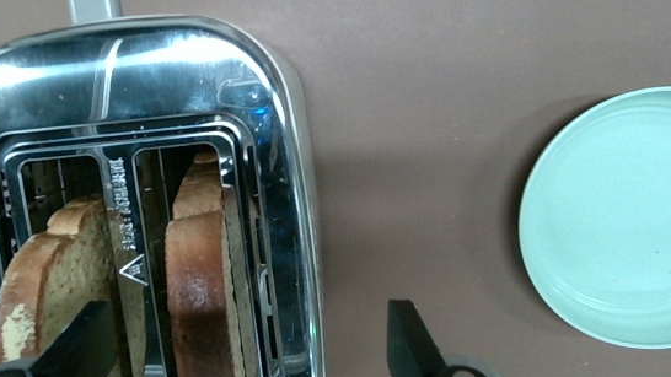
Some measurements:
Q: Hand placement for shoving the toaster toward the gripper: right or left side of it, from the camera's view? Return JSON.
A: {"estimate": "left"}
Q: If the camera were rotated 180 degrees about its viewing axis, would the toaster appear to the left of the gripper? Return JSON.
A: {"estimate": "no"}
